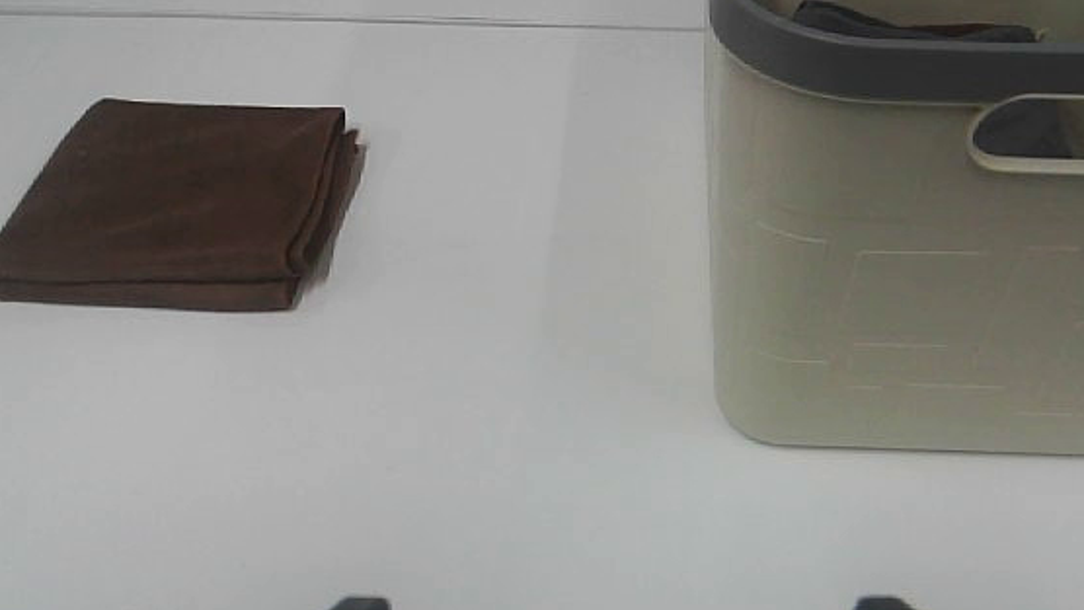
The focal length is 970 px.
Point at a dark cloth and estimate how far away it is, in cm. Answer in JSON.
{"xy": [172, 205], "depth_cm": 52.6}
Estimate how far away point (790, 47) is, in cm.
28.6
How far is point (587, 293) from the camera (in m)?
0.513
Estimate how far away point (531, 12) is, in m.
0.684
